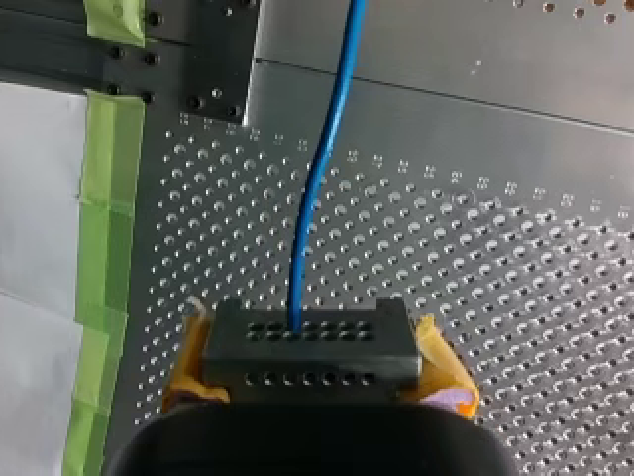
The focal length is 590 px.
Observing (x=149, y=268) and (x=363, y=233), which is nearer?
(x=363, y=233)

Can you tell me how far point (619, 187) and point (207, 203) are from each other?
0.31m

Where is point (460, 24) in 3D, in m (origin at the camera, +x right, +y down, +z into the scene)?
(0.100, -0.149, 0.426)

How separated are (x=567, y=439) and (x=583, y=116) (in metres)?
0.26

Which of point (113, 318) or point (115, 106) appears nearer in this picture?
point (115, 106)

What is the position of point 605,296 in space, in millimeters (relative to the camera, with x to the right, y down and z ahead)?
(216, 44, 454)

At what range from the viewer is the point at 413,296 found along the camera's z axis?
48.2 centimetres

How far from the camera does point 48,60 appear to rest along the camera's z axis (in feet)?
1.63

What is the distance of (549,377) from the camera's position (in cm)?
47.9

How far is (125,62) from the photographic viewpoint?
1.571 feet

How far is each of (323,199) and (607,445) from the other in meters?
0.30

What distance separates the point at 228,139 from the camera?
48.0 centimetres

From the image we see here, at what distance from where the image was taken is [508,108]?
1.432 ft

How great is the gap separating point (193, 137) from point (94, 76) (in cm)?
9.7

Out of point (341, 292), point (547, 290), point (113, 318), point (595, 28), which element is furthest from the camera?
point (113, 318)

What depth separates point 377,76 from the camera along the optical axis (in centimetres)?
44.5

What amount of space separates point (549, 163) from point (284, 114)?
7.86 inches

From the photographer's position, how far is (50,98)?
0.50 m

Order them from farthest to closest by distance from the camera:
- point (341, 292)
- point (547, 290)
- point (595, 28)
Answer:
point (341, 292) → point (547, 290) → point (595, 28)

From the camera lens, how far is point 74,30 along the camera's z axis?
486 millimetres

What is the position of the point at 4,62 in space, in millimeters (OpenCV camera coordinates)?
(-265, -149, 506)

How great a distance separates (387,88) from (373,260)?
13.4 cm
